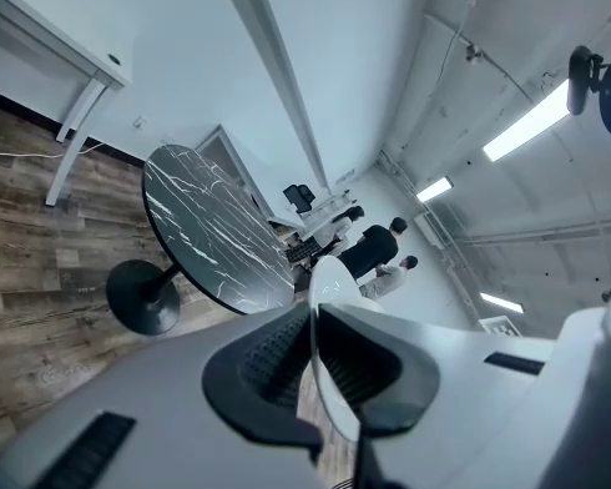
<question>Taking depth into account, what's the distance between the point at (388, 74) and the point at (213, 191)?
1) 157cm 2) 250cm 3) 99cm 4) 62cm</question>
<answer>2) 250cm</answer>
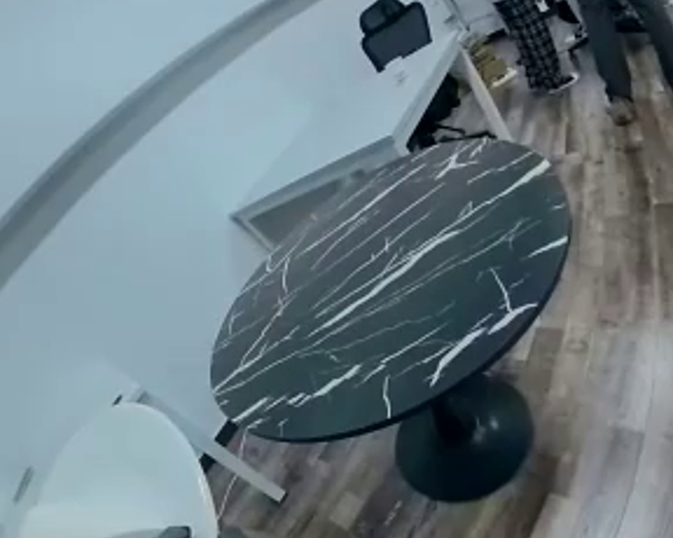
<question>Taking depth into account, what's the distance between the marble table @ (396, 288) and the point at (106, 396)?
1) 63cm 2) 99cm</question>
<answer>2) 99cm</answer>
